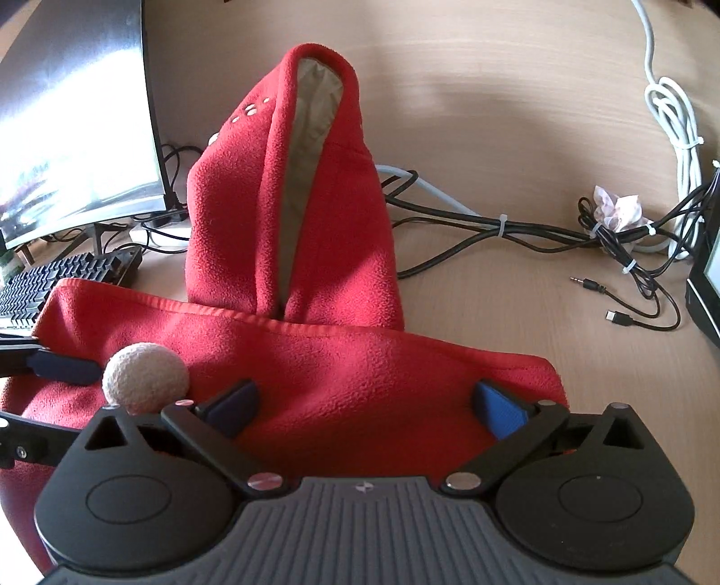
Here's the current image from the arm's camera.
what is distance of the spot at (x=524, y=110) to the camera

23.9 cm

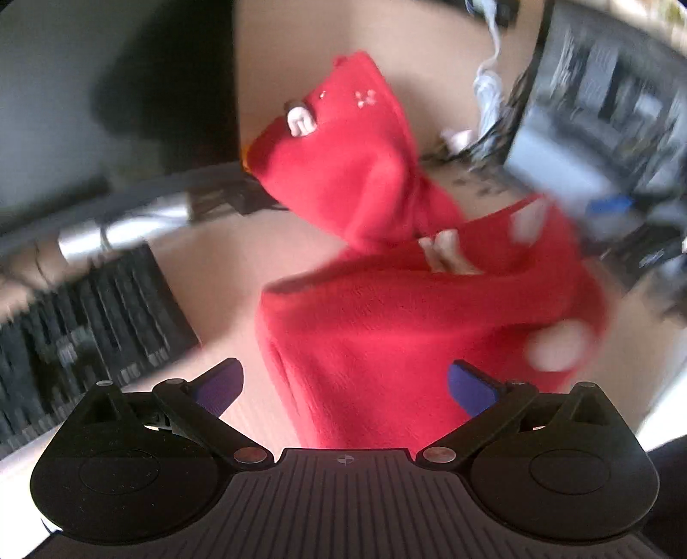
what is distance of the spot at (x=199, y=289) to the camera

30.6 cm

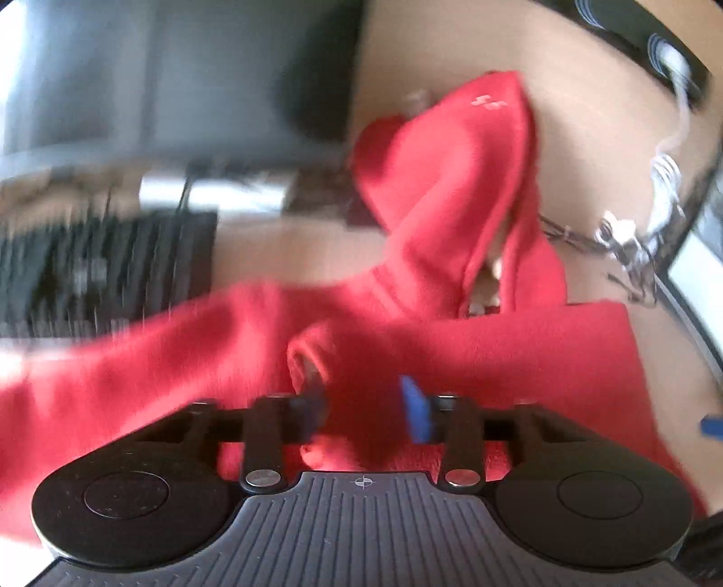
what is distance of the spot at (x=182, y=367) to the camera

17.0 cm

